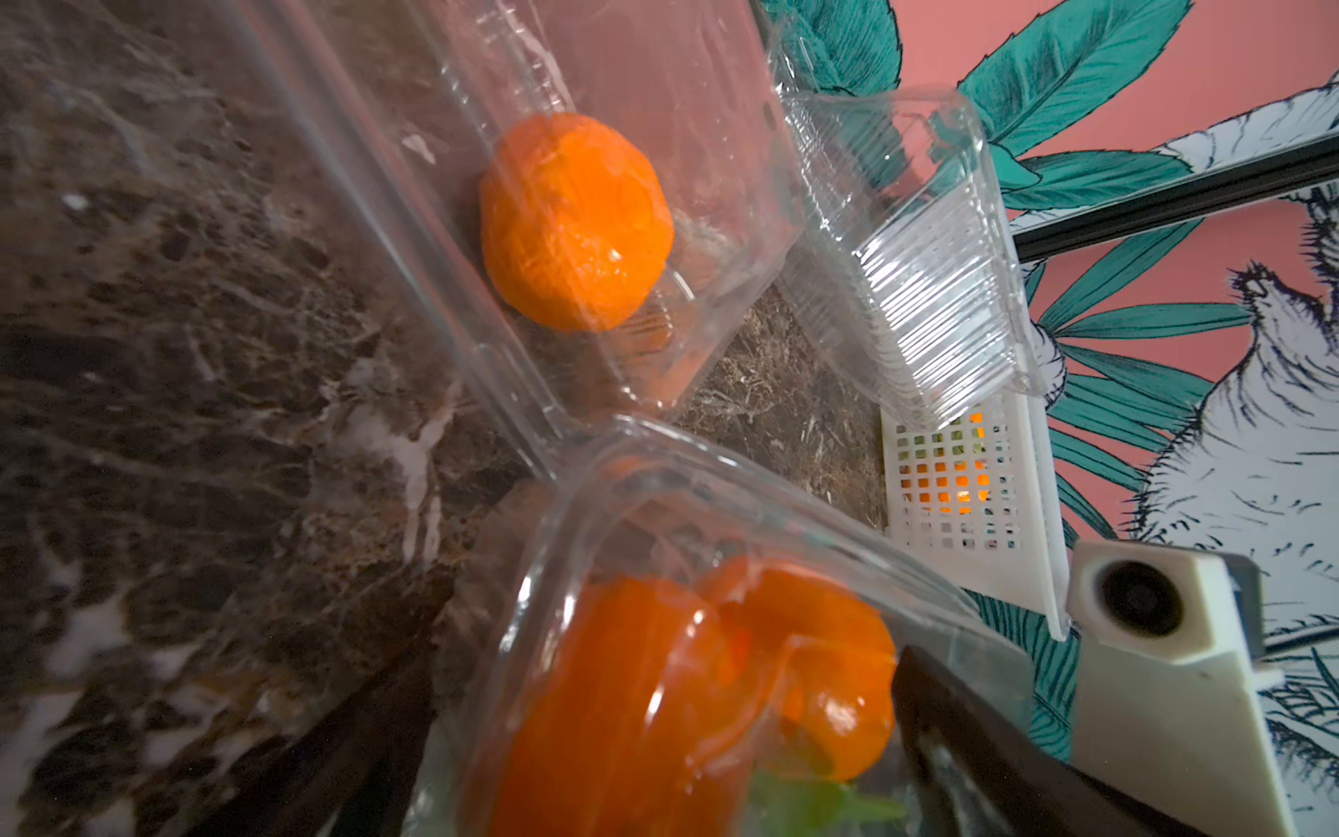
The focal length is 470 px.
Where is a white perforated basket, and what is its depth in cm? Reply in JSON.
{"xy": [973, 498], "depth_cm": 33.5}
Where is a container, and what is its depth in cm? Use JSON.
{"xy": [411, 82], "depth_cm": 13.3}
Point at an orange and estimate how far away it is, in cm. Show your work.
Position in the image: (579, 228)
Endpoints: (481, 224), (671, 220)
Span in the image = sqrt((671 - 481)^2 + (224 - 220)^2) = 190 px
Real span ≈ 5.5 cm
Depth = focal length * real span / span in the image = 470 * 5.5 / 190 = 13.6 cm
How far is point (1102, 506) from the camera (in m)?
0.544
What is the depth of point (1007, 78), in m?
0.436
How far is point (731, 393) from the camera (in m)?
0.239
